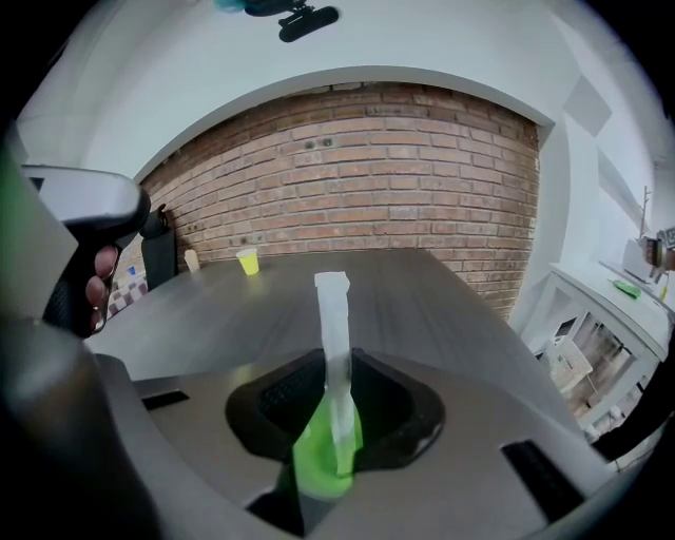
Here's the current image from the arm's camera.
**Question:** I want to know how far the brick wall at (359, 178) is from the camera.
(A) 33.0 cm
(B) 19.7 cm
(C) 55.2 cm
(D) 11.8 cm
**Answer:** (C)

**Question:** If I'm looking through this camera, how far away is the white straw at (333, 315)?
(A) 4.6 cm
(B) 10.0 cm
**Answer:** (B)

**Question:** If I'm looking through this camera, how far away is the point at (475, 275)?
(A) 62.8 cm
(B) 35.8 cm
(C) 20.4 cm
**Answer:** (A)

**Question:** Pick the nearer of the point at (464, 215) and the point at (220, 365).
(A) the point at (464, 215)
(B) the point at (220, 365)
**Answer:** (B)

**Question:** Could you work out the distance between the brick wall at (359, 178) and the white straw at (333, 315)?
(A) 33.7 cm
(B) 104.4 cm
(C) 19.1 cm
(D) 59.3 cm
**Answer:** (D)

